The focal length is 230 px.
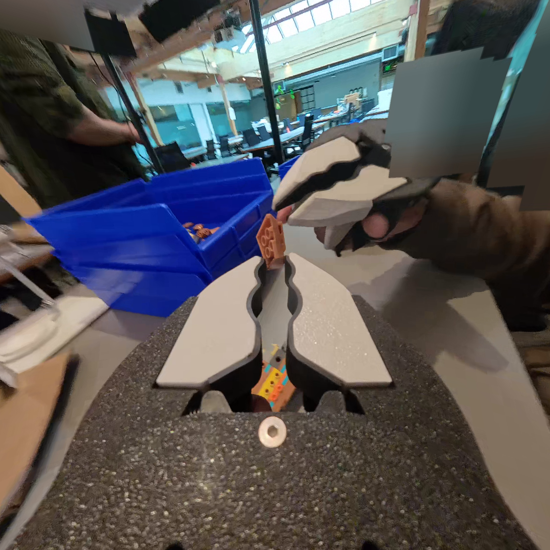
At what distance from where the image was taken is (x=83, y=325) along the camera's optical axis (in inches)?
15.42

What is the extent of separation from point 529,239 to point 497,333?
0.108m

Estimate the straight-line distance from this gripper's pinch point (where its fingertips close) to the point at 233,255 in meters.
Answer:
0.154

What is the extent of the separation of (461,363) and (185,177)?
1.579 ft

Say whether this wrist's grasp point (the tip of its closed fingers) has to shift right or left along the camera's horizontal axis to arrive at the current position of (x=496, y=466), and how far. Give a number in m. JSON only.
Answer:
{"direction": "right", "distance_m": 0.151}

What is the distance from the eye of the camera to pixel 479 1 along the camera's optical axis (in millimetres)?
123

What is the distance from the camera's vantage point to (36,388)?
29.3 centimetres

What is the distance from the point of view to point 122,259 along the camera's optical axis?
11.64 inches

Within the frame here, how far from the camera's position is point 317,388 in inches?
2.72

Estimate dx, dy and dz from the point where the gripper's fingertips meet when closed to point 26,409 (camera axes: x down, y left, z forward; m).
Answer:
(0.168, 0.292, 0.128)

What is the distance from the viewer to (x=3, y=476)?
0.712ft

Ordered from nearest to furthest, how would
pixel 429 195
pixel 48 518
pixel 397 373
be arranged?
pixel 48 518, pixel 397 373, pixel 429 195

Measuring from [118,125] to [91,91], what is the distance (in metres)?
0.161

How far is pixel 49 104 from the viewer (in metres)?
0.650

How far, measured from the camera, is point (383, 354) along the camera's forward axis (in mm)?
71

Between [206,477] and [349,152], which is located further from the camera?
[349,152]

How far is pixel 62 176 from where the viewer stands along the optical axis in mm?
782

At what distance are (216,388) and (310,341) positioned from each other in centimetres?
3.2

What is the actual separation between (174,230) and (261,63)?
1.488m

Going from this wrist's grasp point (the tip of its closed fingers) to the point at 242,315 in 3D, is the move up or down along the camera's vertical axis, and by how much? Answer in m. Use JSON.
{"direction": "down", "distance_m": 0.025}

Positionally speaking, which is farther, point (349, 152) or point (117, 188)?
point (117, 188)

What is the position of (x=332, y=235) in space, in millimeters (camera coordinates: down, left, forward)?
(-30, -43, 172)

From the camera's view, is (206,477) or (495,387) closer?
(206,477)

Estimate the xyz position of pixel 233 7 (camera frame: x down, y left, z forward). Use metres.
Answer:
(-5.282, 0.817, 4.553)

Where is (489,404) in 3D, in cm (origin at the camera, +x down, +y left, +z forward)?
(10.5, -17.3, 18.6)

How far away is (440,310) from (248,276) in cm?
27.0

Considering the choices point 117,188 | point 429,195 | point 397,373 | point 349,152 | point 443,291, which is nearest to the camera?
point 397,373
